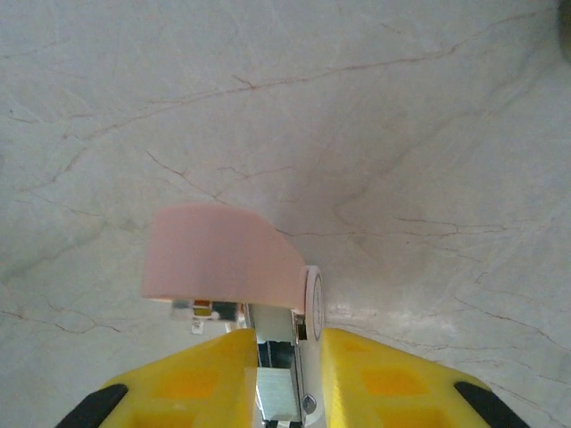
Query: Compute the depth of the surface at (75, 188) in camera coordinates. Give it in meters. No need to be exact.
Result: Roughly 0.14 m.
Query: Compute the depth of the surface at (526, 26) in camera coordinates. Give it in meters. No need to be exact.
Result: Roughly 0.09 m.
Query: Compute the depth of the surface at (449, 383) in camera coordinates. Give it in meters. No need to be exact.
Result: Roughly 0.06 m.
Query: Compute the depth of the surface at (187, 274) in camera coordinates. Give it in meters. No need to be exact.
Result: Roughly 0.06 m.
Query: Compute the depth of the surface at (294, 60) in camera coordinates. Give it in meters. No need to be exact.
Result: Roughly 0.11 m.
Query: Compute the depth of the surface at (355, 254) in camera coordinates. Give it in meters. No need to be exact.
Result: Roughly 0.12 m.
